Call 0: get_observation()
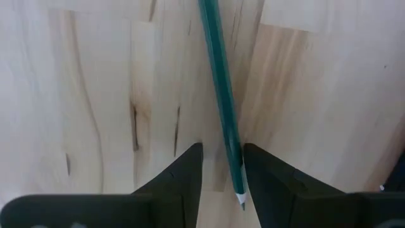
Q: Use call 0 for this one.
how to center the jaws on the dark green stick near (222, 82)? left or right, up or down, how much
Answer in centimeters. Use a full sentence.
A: For the TCP to aim directly at the dark green stick near (222, 82), the required in-plane correction is 0.2cm to the left and 3.8cm up.
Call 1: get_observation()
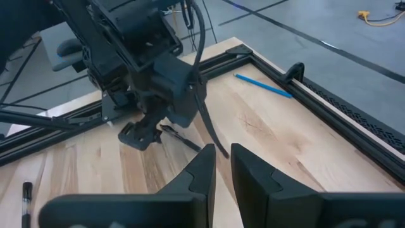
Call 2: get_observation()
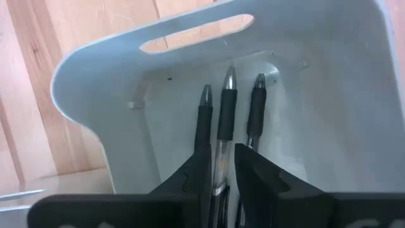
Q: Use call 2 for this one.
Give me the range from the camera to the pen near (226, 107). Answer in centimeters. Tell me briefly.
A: The camera is separated from the pen near (226, 107) by 15.6cm.
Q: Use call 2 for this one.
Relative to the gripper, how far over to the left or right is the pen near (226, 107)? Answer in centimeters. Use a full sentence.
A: The side-to-side move that centers the gripper on the pen near (226, 107) is 0.7cm to the right.
